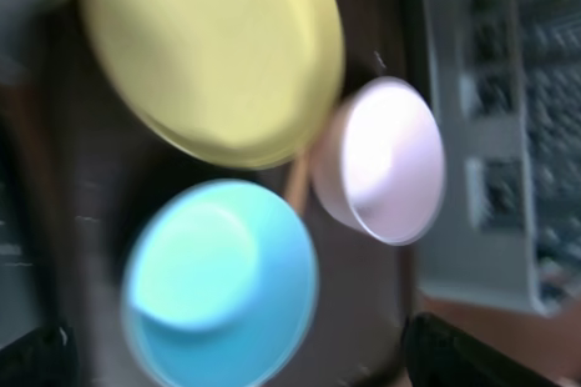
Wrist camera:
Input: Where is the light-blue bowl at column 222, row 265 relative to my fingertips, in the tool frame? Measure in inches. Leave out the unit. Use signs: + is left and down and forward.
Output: (0.4, 3.6, 6.1)
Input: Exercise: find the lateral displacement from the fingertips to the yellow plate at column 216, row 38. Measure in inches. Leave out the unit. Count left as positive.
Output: 0.5
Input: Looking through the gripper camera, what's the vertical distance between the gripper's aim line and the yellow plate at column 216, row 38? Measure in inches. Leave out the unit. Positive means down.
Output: -1.8
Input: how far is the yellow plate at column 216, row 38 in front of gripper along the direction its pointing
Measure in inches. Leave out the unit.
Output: 8.7
